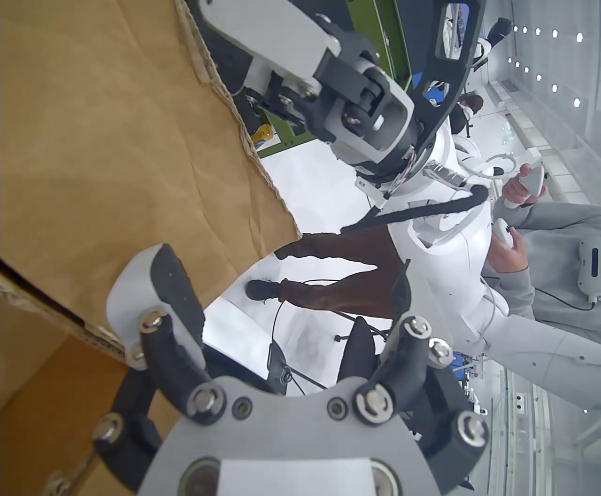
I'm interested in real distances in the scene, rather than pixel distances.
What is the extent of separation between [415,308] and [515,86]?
7521 millimetres

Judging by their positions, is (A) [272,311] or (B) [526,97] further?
(B) [526,97]

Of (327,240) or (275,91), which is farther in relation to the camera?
(327,240)

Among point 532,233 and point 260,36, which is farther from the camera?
point 532,233

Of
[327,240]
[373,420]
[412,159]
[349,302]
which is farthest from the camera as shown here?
[327,240]

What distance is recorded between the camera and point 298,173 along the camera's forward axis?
1.58 m

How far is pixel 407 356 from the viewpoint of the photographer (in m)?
0.07

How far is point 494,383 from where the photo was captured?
11.511 feet

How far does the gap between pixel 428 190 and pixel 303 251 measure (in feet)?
3.27

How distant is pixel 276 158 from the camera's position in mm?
1407

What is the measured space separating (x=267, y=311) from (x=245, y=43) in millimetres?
1302

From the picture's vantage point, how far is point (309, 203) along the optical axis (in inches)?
65.40

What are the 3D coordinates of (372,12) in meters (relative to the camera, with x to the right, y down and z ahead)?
(0.166, -0.495, 0.432)

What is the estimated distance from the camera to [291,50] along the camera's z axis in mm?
93

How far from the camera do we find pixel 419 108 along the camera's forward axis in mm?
161

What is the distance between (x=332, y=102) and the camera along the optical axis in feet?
0.38

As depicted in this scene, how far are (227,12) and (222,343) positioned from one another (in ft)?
2.36

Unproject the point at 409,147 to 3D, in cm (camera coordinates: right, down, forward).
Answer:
(8.4, -7.3, 15.9)

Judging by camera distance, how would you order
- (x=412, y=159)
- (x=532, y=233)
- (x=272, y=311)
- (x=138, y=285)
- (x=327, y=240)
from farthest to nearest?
(x=272, y=311)
(x=327, y=240)
(x=532, y=233)
(x=412, y=159)
(x=138, y=285)

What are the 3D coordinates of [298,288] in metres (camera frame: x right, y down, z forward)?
(0.030, 0.194, 1.117)

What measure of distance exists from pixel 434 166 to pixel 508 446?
17.345 feet

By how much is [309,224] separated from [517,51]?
6.45m

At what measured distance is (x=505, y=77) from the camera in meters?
4.57
